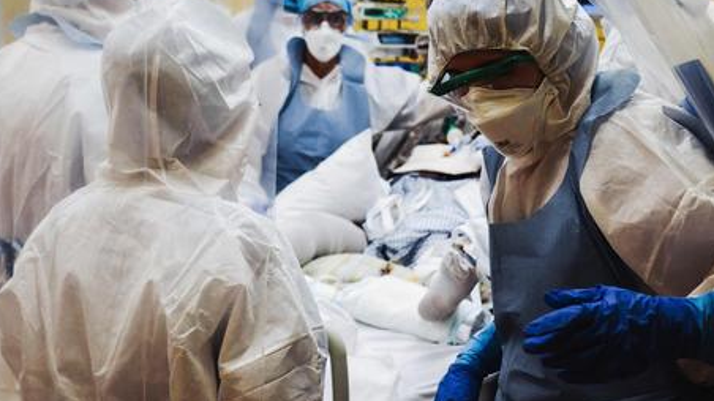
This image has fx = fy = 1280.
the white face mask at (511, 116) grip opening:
0.11m
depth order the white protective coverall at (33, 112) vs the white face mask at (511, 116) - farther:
the white protective coverall
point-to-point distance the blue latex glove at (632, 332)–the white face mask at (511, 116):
0.34m
